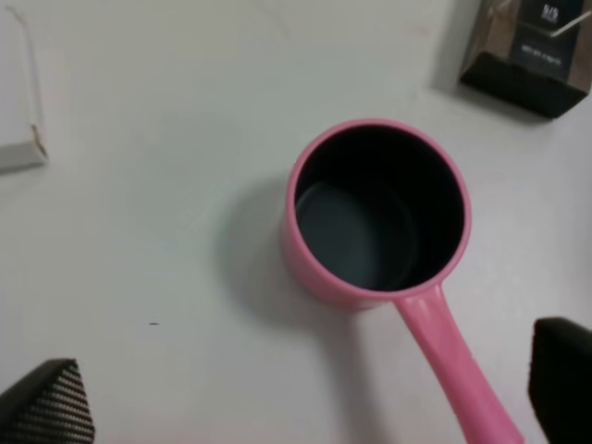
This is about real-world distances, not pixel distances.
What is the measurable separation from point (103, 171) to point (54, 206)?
0.099 feet

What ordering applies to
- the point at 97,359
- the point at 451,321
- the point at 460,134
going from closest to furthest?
the point at 451,321
the point at 97,359
the point at 460,134

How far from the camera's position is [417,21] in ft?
1.131

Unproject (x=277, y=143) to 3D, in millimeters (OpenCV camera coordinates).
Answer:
(-13, -45, 313)

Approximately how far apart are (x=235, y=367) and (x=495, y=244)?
0.154 metres

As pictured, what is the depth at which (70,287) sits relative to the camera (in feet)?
0.919

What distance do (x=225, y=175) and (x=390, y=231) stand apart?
9.4 centimetres

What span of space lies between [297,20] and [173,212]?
139mm

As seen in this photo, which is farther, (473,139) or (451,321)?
(473,139)

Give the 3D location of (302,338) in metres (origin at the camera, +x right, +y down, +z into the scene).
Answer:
(0.001, 0.057, 0.284)

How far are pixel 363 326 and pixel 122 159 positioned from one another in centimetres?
15.5

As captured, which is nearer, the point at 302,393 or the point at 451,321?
the point at 451,321

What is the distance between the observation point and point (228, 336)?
281 millimetres

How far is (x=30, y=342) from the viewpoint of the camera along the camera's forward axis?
10.67 inches

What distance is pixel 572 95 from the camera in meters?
0.310

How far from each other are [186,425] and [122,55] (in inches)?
7.98

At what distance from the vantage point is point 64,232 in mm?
288

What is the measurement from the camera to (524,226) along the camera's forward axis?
1.027 ft

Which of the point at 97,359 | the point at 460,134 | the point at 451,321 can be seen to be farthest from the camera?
the point at 460,134

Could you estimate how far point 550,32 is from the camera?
30.5cm

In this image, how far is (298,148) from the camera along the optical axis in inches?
12.31

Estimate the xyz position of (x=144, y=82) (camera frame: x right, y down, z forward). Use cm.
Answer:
(-8.7, -8.0, 31.6)
